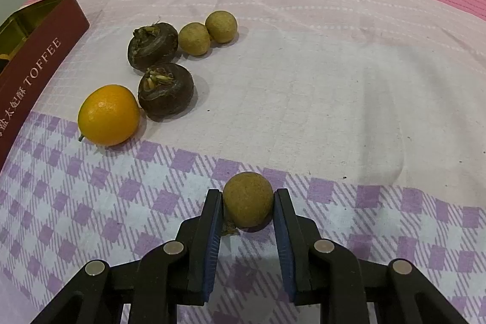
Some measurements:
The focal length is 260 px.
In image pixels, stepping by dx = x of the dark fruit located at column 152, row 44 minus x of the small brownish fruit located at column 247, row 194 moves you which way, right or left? left
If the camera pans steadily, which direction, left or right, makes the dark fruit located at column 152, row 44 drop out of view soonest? right
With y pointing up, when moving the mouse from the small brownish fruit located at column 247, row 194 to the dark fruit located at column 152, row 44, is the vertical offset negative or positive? positive
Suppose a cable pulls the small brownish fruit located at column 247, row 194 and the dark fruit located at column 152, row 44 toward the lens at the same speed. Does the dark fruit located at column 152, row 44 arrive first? no
